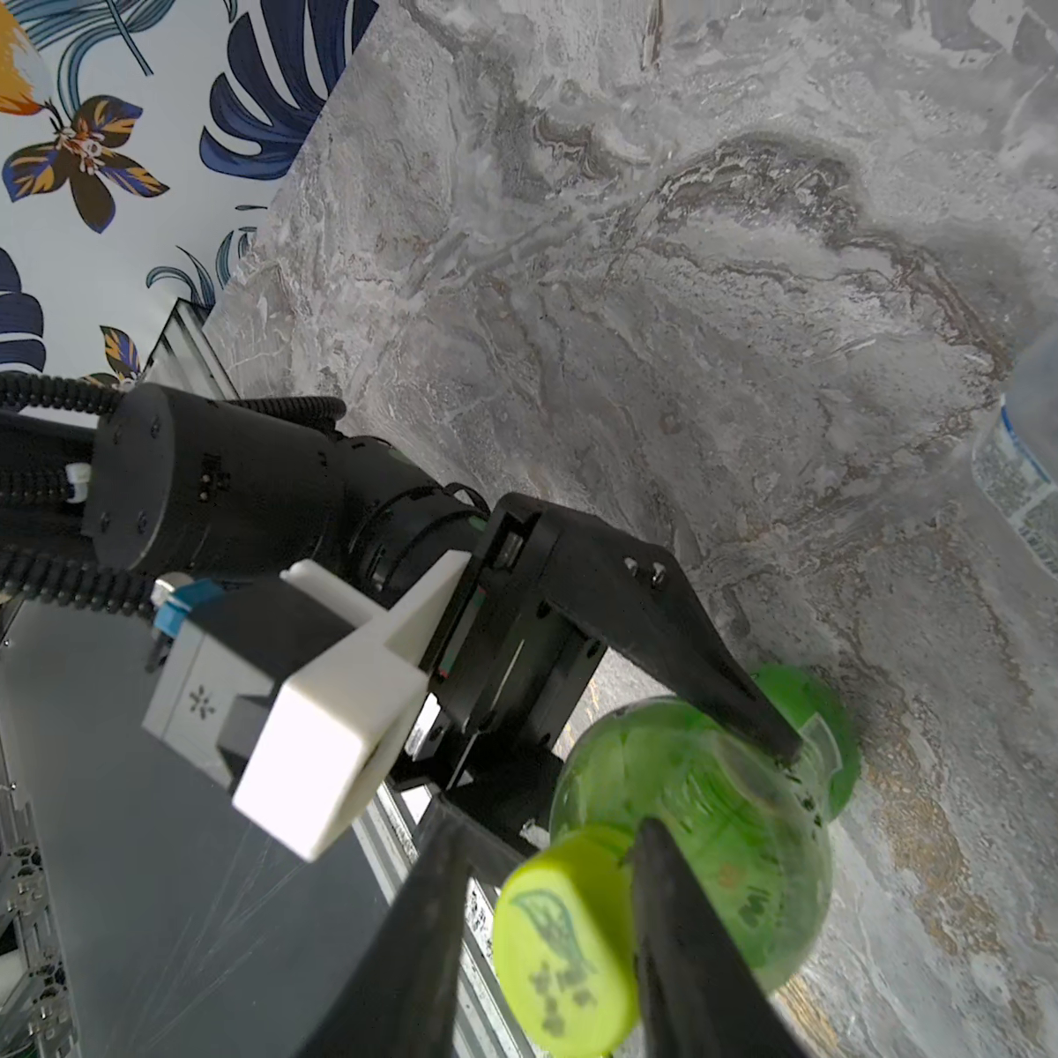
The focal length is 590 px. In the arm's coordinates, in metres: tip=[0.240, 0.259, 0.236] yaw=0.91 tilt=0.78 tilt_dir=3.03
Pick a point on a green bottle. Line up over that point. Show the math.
Green bottle: at (657, 762)
Going straight down, the gripper lands at: (584, 836)
Offset right in the picture ~ 0.001 m
Offset up in the picture ~ 0.006 m
Picture right, in the arm's axes = (cos(yaw), sin(yaw)) = (cos(0.91), sin(0.91)) = (0.614, 0.790)
Picture up, in the arm's axes = (-sin(yaw), cos(yaw)) = (-0.790, 0.614)
Move = offset right * picture right + offset up * picture up = 0.001 * (0.614, 0.790) + 0.006 * (-0.790, 0.614) = (-0.004, 0.004) m
Target = tip + move = (0.240, 0.259) + (-0.004, 0.004) = (0.236, 0.263) m
Length of the move = sqrt((-0.004)**2 + 0.004**2) = 0.006 m
Lined up already (within 0.02 m)? 0.006 < 0.02, so yes
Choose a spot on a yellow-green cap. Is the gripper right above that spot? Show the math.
Yellow-green cap: at (562, 942)
Going straight down, the gripper lands at: (584, 836)
Offset right in the picture ~ -0.003 m
Offset up in the picture ~ -0.015 m
Picture right, in the arm's axes = (cos(yaw), sin(yaw)) = (cos(0.91), sin(0.91)) = (0.614, 0.790)
Picture up, in the arm's axes = (-sin(yaw), cos(yaw)) = (-0.790, 0.614)
Move = offset right * picture right + offset up * picture up = -0.003 * (0.614, 0.790) + (-0.015) * (-0.790, 0.614) = (0.010, -0.012) m
Target = tip + move = (0.240, 0.259) + (0.010, -0.012) = (0.250, 0.247) m
Length of the move = sqrt(0.010**2 + (-0.012)**2) = 0.016 m
Lined up (within 0.02 m)? 0.016 < 0.02, so yes
